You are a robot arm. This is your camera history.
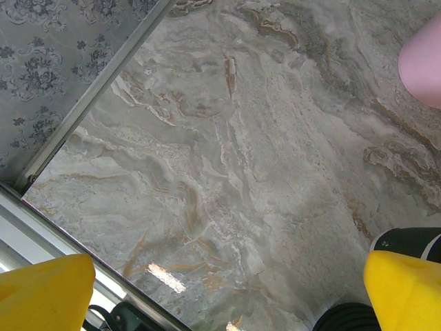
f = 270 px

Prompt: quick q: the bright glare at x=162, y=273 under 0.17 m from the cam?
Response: no

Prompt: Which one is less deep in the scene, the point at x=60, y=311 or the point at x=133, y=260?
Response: point at x=60, y=311

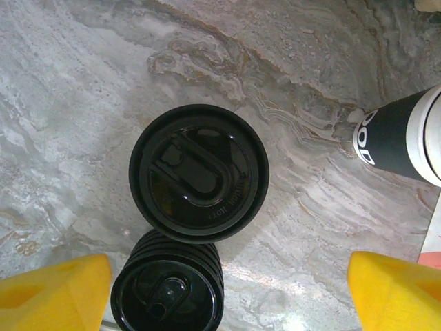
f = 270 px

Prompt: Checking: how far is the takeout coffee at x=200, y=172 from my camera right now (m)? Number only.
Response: 0.159

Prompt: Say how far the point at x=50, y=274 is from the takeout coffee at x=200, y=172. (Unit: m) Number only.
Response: 0.095

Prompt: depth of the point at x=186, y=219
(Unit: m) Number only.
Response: 0.165

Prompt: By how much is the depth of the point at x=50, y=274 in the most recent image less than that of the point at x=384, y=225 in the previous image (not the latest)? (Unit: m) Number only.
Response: 0.226

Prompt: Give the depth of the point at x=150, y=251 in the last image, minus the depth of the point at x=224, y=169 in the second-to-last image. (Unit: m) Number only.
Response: -0.102

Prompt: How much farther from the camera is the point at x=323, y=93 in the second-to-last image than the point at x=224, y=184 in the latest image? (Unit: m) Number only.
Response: 0.161

